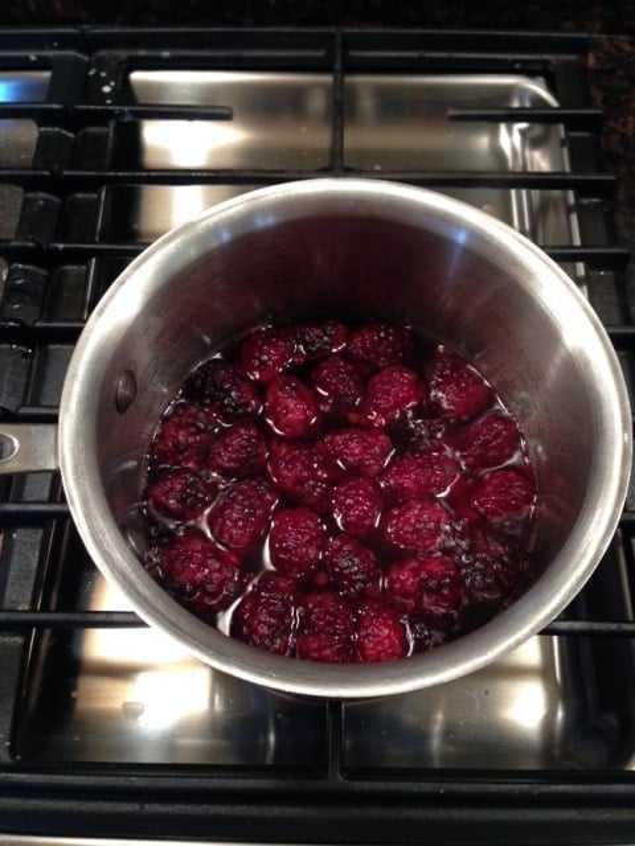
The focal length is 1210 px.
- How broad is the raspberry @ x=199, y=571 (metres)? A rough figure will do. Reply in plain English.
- Just about 0.02 meters.
